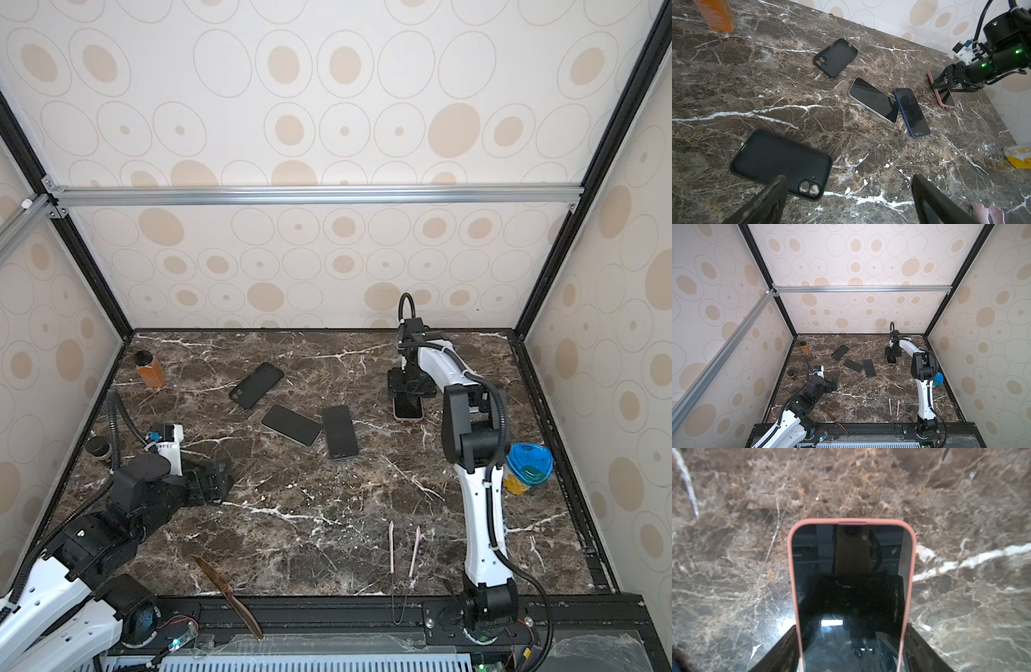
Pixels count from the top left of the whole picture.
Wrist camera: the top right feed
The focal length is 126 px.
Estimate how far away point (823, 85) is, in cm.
31.4
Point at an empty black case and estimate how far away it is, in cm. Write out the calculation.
Position in the image: (835, 56)
Endpoints: (826, 48), (845, 66)
Size in the image = √((845 - 826)² + (66 - 48)²) = 26 px
Physical size ≈ 7.7 cm
Depth = focal length · physical size / size in the image = 126 · 7.7 / 26 = 37.3 cm
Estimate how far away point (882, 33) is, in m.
0.513
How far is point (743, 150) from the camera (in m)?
0.205
